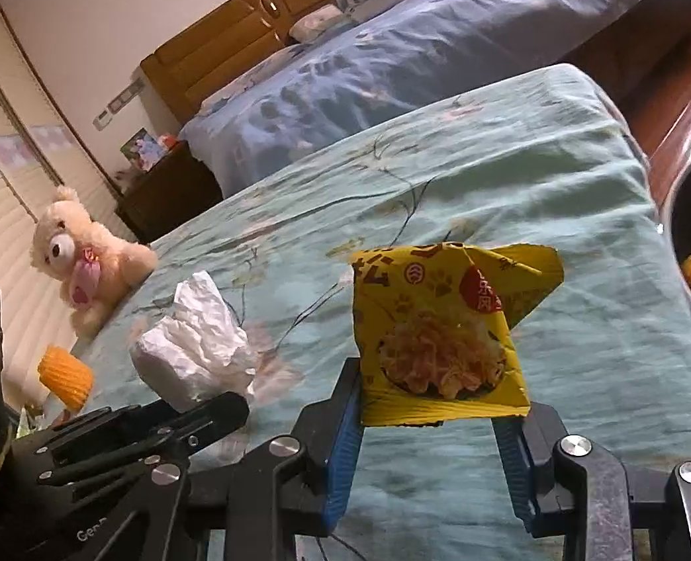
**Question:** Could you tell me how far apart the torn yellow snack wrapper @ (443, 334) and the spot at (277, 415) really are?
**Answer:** 0.141 metres

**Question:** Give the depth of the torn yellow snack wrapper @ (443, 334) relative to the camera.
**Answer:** 0.102 metres

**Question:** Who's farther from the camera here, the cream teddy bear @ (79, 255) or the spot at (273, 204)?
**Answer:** The cream teddy bear @ (79, 255)

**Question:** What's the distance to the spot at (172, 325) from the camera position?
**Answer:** 0.185 metres

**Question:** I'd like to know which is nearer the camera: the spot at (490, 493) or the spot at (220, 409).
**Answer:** The spot at (490, 493)

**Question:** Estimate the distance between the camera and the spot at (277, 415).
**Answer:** 0.213 metres

